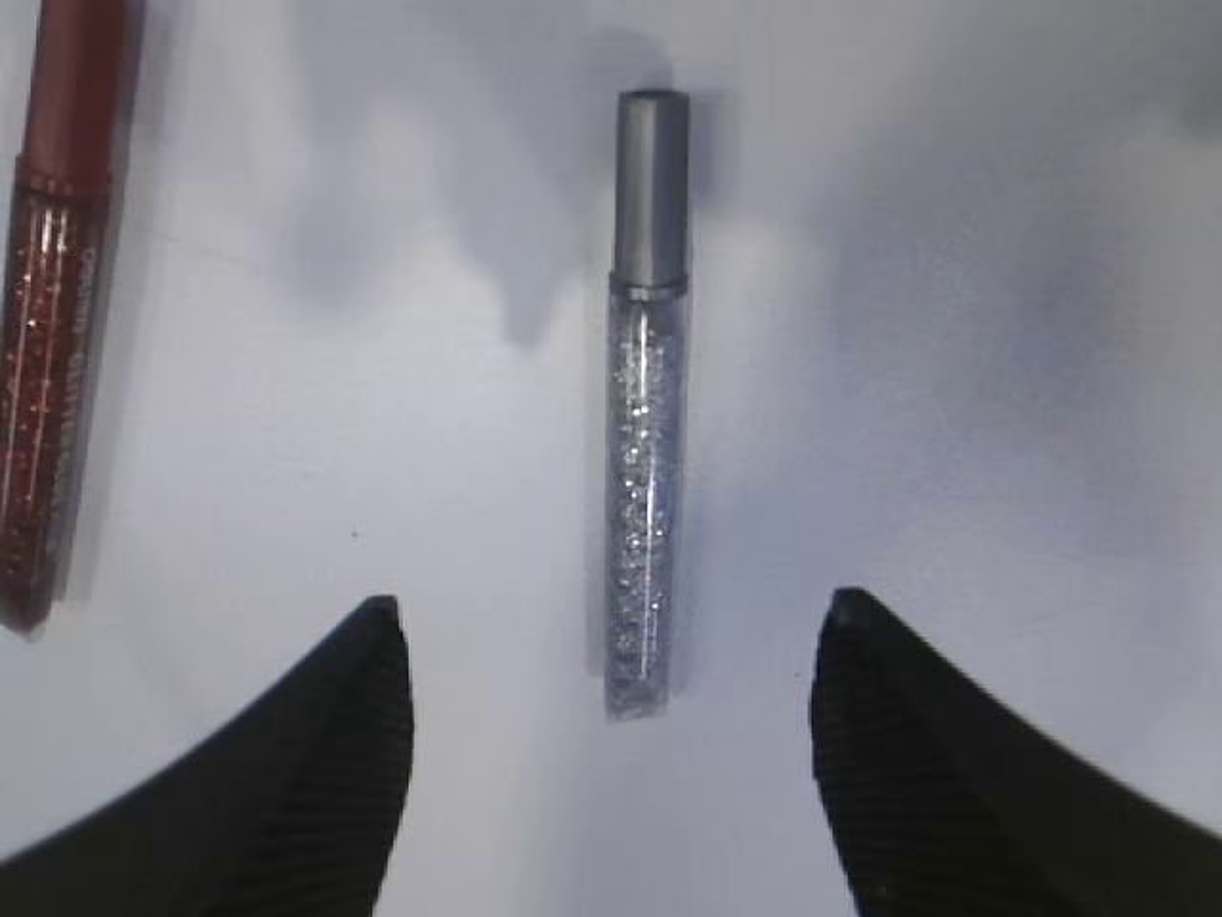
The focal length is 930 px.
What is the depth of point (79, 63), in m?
0.14
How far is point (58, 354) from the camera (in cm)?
16.8
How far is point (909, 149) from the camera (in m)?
0.16
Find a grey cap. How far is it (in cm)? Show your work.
Pixel: (652, 138)
Opposite edges: (650, 286), (655, 91)
Size in pixels = √((655 − 650)² + (286 − 91)²) = 195 px
Real size ≈ 3.1 cm
Depth = focal length × real size ÷ size in pixels = 930 × 3.1 ÷ 195 = 14.8 cm
